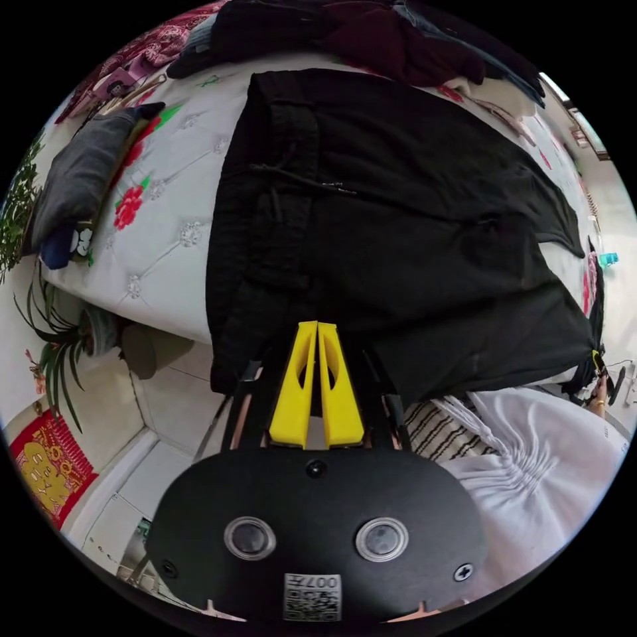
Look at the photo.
1. Depth of the spot at (199, 425) from the viewer? Tell me briefly.
Roughly 1031 millimeters from the viewpoint.
2. checking depth order, the spot at (192, 417) or the spot at (213, 260) nearer the camera? Tell me briefly.
Should be the spot at (213, 260).
3. Please report the distance between the lens and the spot at (257, 420). Tell me briefly.
63 millimeters from the camera.
4. What's the distance from my viewpoint to the spot at (281, 457)? Answer in a sentence.
It's about 48 millimeters away.
5. Please identify which of the spot at (177, 371) and the spot at (168, 342) is nearest the camera. Answer in a sentence.
The spot at (168, 342) is closer to the camera.
6. Work out how far the spot at (199, 425) is from the spot at (168, 342). Tell me briefly.
Somewhere around 726 millimeters.
